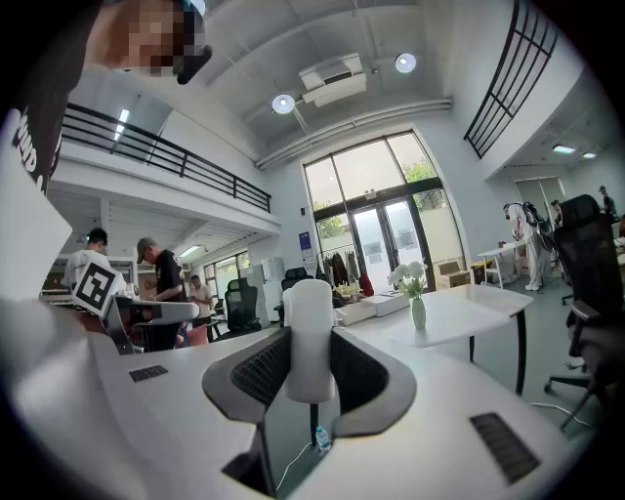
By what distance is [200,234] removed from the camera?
329.6 cm

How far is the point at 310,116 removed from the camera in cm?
345.7

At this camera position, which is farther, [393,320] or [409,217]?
[409,217]

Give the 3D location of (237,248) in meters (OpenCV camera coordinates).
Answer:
(-2.497, -0.116, 4.623)

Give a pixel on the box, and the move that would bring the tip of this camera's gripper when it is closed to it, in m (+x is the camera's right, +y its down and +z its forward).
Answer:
[369, 309], offset (0.326, 0.266, 0.654)

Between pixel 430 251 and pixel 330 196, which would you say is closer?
pixel 430 251

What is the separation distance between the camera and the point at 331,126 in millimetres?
3231

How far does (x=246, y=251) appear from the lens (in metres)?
4.714

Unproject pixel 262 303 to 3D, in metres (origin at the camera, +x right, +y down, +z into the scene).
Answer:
(-1.333, 1.364, 3.689)

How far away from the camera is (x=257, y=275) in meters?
3.796

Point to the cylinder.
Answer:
(311, 336)

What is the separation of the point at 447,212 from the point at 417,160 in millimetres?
1613

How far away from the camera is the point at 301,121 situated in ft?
10.577

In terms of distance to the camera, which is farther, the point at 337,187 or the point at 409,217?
the point at 337,187

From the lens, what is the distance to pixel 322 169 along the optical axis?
407.3cm

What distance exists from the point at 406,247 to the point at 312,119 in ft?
15.002

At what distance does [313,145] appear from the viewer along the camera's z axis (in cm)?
371.4

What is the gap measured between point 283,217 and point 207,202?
2108 millimetres

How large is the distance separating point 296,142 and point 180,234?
3.945 metres
